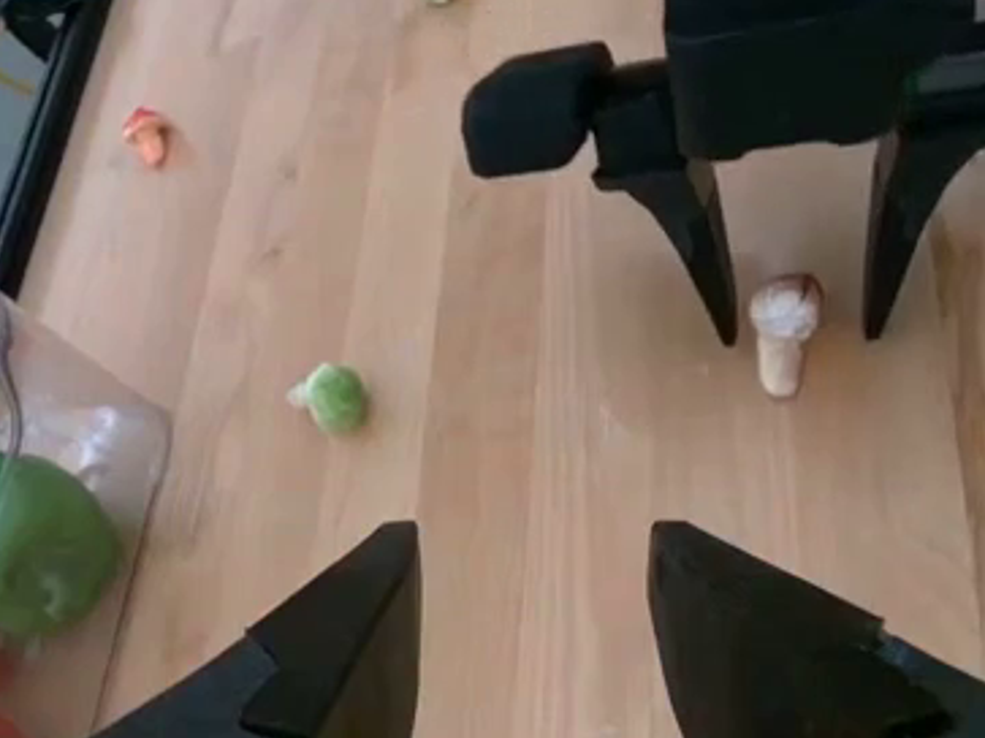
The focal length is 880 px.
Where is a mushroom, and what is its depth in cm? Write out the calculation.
Pixel: (788, 302)
Endpoints: (785, 278), (785, 397)
Apparent size = 397 − 278 = 119 px
True size ≈ 4.0 cm
Depth = focal length × true size / apparent size = 880 × 4.0 / 119 = 29.6 cm
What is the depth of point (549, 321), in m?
0.351
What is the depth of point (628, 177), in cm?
26.1
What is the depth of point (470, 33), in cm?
43.8
